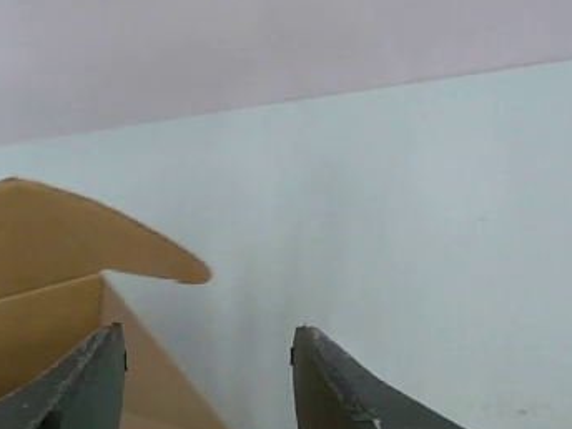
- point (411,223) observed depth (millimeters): 441
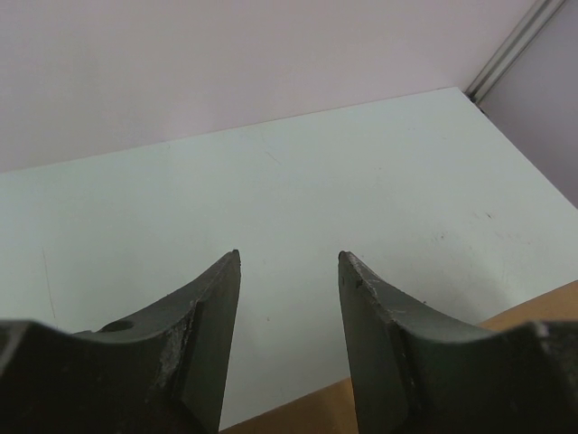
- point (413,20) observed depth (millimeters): 436
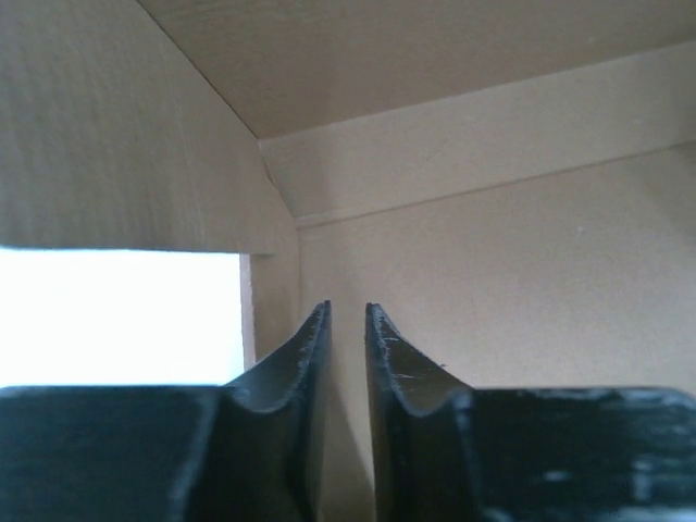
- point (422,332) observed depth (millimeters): 191
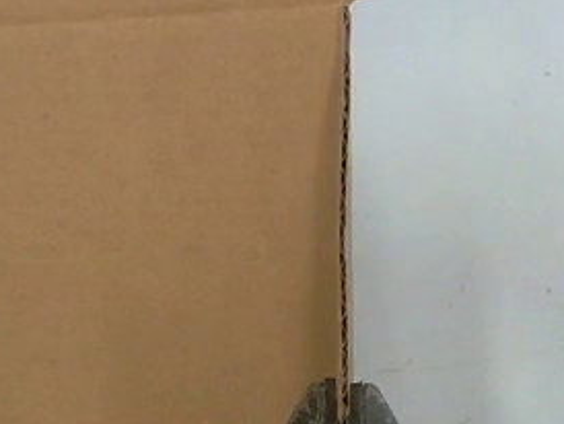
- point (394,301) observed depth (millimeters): 383
